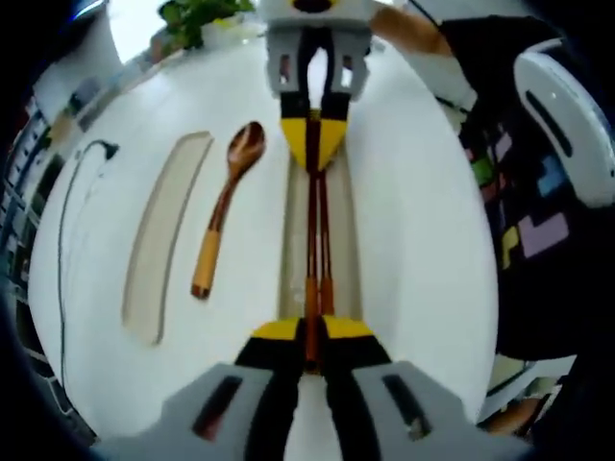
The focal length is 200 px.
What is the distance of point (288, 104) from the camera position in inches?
5.28

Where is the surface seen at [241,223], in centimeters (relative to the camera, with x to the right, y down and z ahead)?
(-6.0, -0.4, 16.1)

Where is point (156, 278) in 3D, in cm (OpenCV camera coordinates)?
(-14.2, 4.5, 13.6)

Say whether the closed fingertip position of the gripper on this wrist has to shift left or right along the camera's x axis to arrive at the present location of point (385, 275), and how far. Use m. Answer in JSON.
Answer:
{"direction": "right", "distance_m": 0.058}

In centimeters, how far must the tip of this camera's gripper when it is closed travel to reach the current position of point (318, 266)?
3.1

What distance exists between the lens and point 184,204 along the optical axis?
16.9cm

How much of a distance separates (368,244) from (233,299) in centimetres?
11.2

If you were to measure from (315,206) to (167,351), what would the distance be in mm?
180

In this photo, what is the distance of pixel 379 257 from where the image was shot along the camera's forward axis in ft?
0.497

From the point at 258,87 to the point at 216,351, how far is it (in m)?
0.358

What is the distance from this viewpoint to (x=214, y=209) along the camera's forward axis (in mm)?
159

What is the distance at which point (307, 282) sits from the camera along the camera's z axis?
134mm

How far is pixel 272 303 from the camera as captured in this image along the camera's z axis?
0.444 ft

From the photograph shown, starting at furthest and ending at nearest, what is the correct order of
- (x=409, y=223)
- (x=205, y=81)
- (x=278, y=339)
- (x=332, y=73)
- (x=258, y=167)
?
(x=205, y=81) → (x=258, y=167) → (x=409, y=223) → (x=332, y=73) → (x=278, y=339)

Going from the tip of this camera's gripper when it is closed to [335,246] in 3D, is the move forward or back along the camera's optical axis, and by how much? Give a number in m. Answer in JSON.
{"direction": "forward", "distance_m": 0.029}

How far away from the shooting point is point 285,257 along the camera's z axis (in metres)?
0.149

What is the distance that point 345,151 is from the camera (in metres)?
0.197

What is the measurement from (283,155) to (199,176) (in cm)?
9.3

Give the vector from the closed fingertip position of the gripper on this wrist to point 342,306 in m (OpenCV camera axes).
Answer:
(0.023, 0.004, 0.008)

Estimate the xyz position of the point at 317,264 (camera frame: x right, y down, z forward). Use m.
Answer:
(0.003, 0.026, 0.146)

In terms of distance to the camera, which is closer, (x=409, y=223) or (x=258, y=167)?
(x=409, y=223)

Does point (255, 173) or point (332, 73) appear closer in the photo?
point (332, 73)

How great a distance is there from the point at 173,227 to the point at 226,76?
353 millimetres

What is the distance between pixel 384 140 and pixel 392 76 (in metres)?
0.258

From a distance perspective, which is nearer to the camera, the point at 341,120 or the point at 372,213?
the point at 341,120

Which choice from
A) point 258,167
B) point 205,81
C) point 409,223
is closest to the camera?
point 409,223

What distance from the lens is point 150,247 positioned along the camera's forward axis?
14.8 cm
